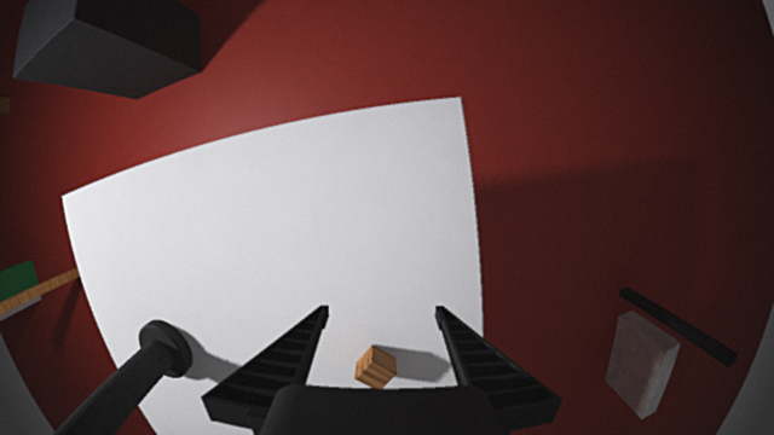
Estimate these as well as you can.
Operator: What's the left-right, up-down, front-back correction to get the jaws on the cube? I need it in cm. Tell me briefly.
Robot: The move is 0.8 centimetres left, 13.5 centimetres down and 11.6 centimetres forward.
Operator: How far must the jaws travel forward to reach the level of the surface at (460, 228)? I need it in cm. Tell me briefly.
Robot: Looks like 15.4 centimetres.
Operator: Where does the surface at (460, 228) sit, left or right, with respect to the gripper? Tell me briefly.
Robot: Right, judging by the image.
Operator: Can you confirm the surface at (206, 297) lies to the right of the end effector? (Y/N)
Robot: N
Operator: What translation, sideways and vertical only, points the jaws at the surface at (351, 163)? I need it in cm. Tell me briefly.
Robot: The offset is 3.1 centimetres left and 7.9 centimetres up.
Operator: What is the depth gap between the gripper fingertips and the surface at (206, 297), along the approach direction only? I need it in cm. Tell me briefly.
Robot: Still 15.0 centimetres.
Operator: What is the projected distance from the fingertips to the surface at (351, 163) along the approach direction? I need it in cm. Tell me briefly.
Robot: About 15.5 centimetres.
